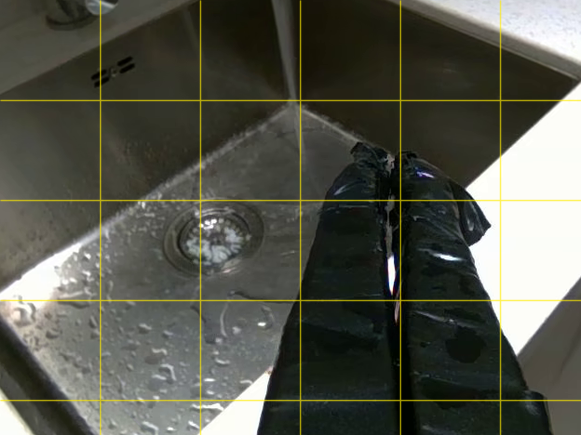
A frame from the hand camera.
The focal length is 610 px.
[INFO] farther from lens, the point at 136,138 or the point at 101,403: point at 136,138
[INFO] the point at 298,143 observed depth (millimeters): 804
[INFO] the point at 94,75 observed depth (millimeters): 634
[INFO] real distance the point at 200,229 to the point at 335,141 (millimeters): 220
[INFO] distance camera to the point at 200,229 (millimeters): 714
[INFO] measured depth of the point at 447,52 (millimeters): 618
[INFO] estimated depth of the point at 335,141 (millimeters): 803
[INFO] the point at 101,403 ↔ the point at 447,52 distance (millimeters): 485
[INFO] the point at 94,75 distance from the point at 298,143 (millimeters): 276
